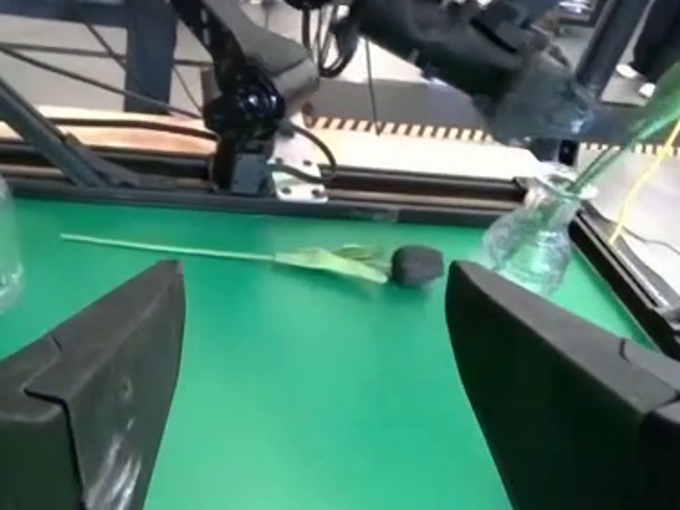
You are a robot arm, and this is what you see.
The leaf @ (x=311, y=258): still ahead of the fingertips after they advance 20 cm in the direction they face? (yes/no)
Yes.

